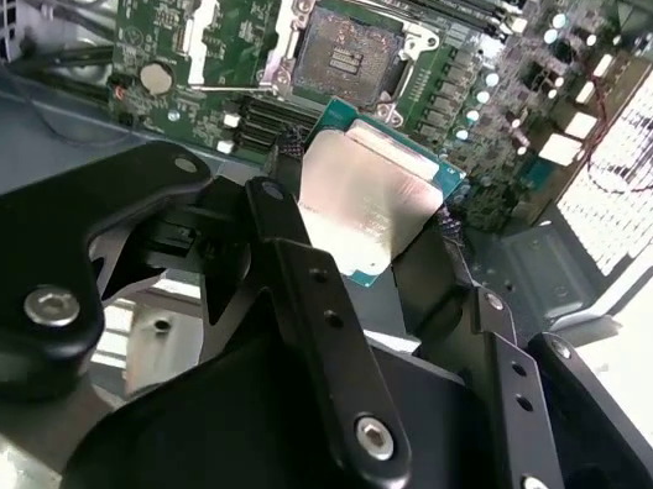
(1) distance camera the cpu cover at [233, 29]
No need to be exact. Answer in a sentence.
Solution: The depth at the cpu cover at [233, 29] is 30 cm.
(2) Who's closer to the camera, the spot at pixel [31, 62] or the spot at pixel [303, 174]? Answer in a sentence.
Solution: Looking at the spot at pixel [31, 62] and the spot at pixel [303, 174], what sits nearer the lens is the spot at pixel [303, 174].
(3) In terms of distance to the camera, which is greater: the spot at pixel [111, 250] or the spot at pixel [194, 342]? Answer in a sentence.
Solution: Checking the spot at pixel [111, 250] against the spot at pixel [194, 342], the farther from the camera turns out to be the spot at pixel [194, 342].
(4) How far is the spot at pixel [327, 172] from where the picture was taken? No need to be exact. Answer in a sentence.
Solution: The camera's distance to the spot at pixel [327, 172] comes out to 14 cm.
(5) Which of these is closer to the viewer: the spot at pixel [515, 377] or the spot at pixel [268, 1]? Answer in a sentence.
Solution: Between the spot at pixel [515, 377] and the spot at pixel [268, 1], the lens is nearest to the spot at pixel [515, 377].
